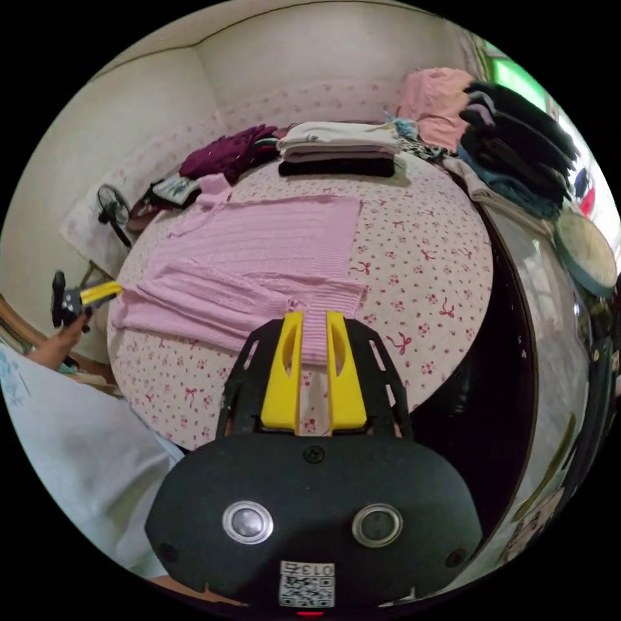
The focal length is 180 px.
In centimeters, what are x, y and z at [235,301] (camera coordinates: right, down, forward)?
(-13.3, -2.4, 29.9)

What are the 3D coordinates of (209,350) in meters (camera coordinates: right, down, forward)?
(-0.178, 0.061, 0.283)

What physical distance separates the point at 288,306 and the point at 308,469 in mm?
246

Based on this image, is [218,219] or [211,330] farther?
[218,219]

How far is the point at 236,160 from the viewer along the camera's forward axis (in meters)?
0.546

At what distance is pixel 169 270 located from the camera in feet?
1.171

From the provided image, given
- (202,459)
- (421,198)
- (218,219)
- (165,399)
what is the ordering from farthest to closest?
(218,219) > (421,198) > (165,399) > (202,459)

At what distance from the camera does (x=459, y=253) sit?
0.938ft

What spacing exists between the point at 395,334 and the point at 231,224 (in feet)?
1.575

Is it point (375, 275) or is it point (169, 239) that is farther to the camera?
point (169, 239)

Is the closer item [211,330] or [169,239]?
[211,330]

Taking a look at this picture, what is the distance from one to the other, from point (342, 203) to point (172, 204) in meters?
0.752

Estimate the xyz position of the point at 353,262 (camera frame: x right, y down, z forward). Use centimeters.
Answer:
(7.5, -9.5, 31.2)

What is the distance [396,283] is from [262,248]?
0.901 feet

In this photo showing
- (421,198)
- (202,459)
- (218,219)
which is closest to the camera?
(202,459)

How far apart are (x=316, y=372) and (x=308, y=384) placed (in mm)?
20

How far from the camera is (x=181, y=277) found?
0.345 meters

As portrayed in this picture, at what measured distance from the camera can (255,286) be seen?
0.298 meters

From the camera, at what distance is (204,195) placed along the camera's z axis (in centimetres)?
52.2

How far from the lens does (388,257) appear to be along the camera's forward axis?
0.306 m

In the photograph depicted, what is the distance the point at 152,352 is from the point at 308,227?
444 millimetres

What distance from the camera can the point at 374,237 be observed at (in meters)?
0.334

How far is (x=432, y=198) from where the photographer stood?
37.7 centimetres
